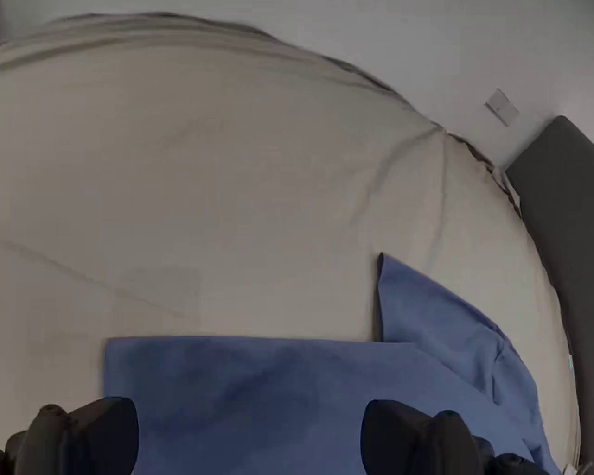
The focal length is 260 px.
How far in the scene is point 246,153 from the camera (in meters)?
0.25

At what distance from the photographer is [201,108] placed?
0.28 m

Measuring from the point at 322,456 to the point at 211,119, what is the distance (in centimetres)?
32.5

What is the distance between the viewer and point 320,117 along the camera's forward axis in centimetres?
38.5

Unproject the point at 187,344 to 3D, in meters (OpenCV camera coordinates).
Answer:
(-0.061, 0.059, 0.129)

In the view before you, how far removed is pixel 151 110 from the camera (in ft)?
0.80

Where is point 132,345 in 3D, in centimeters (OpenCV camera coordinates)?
(-8.8, 5.7, 11.5)

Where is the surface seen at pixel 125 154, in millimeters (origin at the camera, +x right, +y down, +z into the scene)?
(-145, -80, 194)

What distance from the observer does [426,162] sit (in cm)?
49.2

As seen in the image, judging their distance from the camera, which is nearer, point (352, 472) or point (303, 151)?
point (352, 472)

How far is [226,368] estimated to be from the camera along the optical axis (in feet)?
0.43

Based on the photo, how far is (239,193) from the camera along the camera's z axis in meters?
0.22

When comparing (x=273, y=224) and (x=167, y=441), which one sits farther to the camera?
(x=273, y=224)

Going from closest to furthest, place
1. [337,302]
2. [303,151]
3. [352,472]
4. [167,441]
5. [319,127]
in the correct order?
[167,441] → [352,472] → [337,302] → [303,151] → [319,127]

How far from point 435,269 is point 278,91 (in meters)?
0.34

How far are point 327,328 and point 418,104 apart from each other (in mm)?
999

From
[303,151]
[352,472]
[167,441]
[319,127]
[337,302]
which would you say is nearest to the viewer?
[167,441]

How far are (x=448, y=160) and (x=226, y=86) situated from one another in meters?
0.56

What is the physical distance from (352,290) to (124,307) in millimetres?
166

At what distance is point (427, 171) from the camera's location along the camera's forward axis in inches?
18.11

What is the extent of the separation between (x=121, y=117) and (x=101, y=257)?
17.6cm

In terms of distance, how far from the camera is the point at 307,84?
0.47 meters
